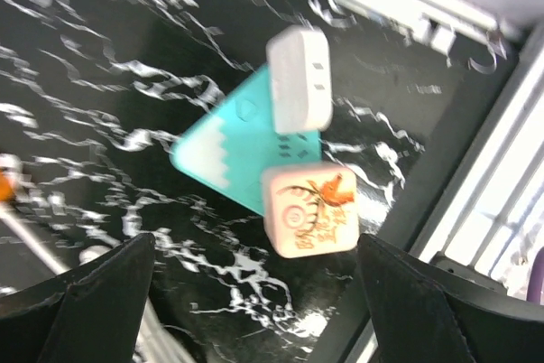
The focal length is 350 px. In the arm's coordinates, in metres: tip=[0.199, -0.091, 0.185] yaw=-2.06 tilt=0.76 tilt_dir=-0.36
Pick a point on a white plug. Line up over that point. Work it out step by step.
White plug: pixel (298, 52)
Going straight down, the gripper lands at: (272, 212)
Offset right in the image: about 0.017 m
Offset up in the image: about 0.100 m
Image right, in the arm's axes = (cos(yaw), sin(yaw)) = (cos(-2.06), sin(-2.06)) = (-0.470, -0.883)
Image up, in the arm's axes = (-sin(yaw), cos(yaw)) = (0.883, -0.470)
Move = offset right * image right + offset up * image up = 0.017 * (-0.470, -0.883) + 0.100 * (0.883, -0.470) = (0.080, -0.062) m
Goal = tip + move = (0.199, -0.091) + (0.080, -0.062) = (0.279, -0.153) m
Length of the move = sqrt(0.080^2 + (-0.062)^2) = 0.101 m
Lined up before the move (within 0.02 m)? 0.101 >= 0.02, so no
